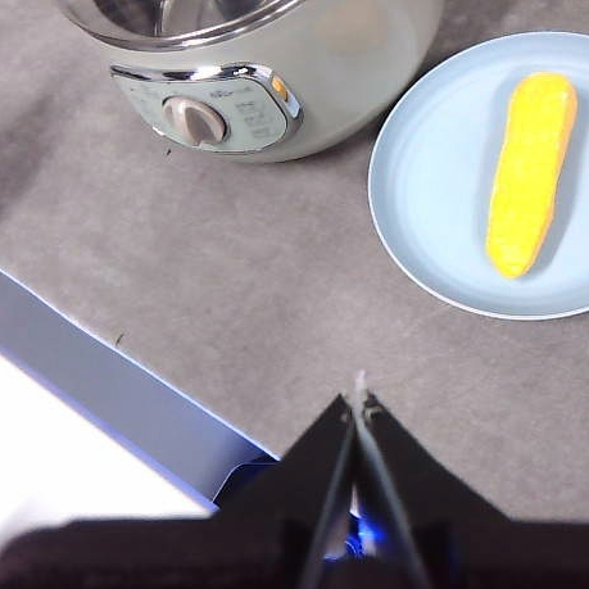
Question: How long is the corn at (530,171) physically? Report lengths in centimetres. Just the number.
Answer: 13

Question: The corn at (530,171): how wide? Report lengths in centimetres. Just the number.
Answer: 4

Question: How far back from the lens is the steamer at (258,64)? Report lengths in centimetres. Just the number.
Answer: 33

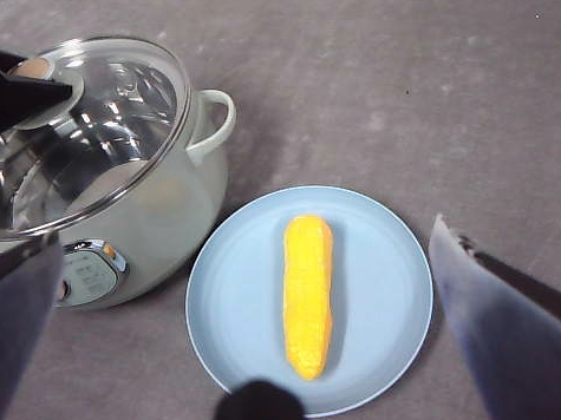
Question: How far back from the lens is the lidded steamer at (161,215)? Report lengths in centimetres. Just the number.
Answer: 43

